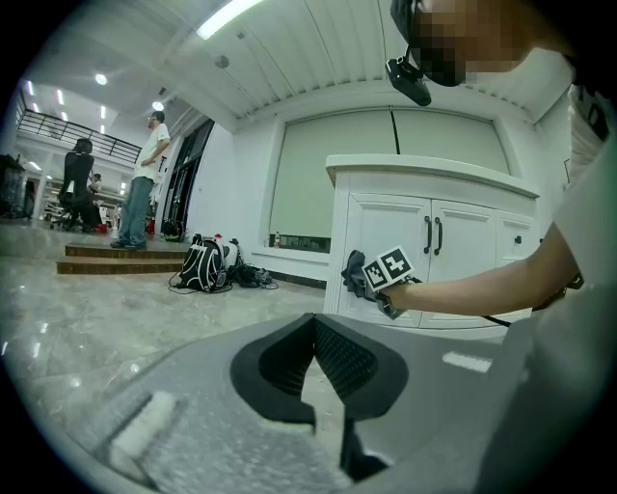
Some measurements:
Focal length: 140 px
**Question:** Please report the distance between the lens and the spot at pixel (233, 279). No need to be exact. Use a full sentence.
**Answer:** The camera is separated from the spot at pixel (233, 279) by 137 cm.

**Question:** Please report the distance between the lens and the spot at pixel (184, 199). No need to be exact. Use a full sentence.
**Answer:** The camera is separated from the spot at pixel (184, 199) by 314 cm.

**Question:** Please report the distance between the lens and the backpack at pixel (204, 265). No need to be exact. Use a full sentence.
**Answer:** The camera is separated from the backpack at pixel (204, 265) by 92 cm.

**Question:** Please report the distance between the lens and the cloth at pixel (356, 275). No need to be exact. Use a full sentence.
**Answer:** The camera is separated from the cloth at pixel (356, 275) by 40 cm.

**Question:** Please report the distance between the lens and the spot at pixel (386, 238). No need to be exact. Use a full sentence.
**Answer:** The camera is separated from the spot at pixel (386, 238) by 44 cm.

